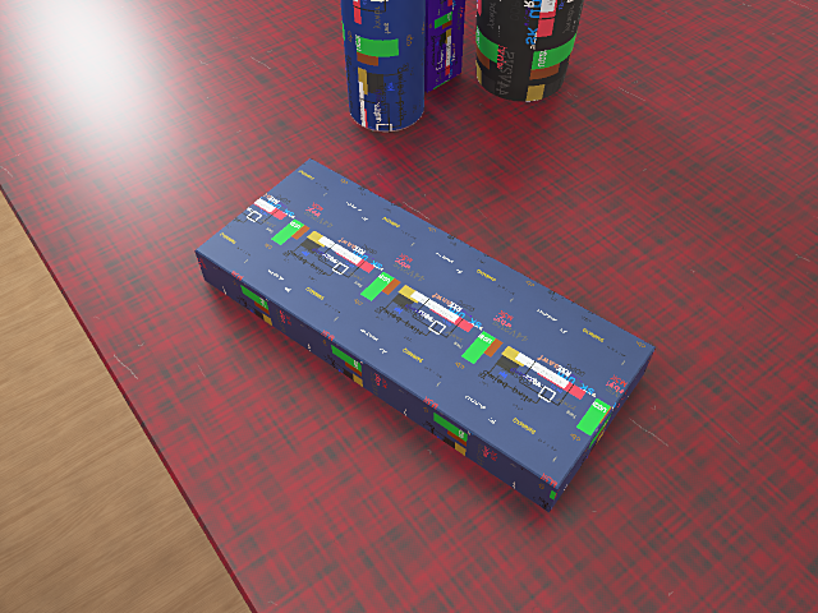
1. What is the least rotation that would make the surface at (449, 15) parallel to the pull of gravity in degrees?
0°
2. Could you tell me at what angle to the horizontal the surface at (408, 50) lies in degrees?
90°
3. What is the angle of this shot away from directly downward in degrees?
38°
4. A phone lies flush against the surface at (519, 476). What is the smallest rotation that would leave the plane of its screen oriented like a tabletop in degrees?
90°
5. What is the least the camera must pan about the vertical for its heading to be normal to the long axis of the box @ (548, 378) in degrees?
38°
